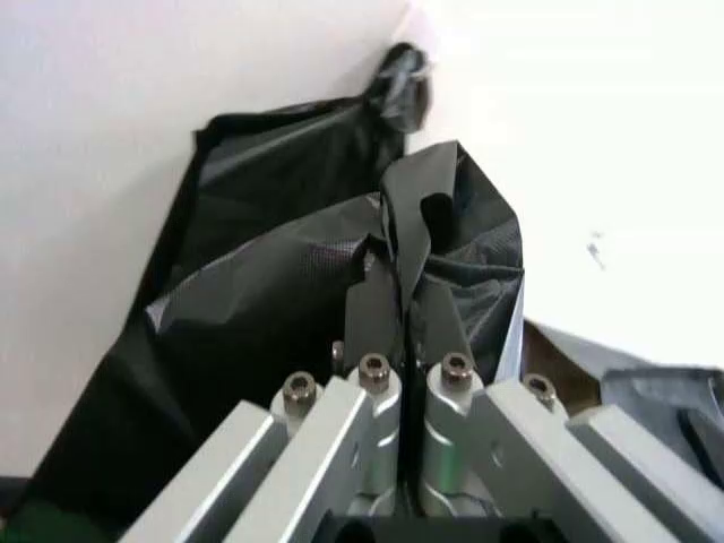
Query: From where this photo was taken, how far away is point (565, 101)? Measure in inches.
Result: 19.9
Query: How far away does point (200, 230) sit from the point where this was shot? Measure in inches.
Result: 13.6
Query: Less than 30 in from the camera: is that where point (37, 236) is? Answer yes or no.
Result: Yes.
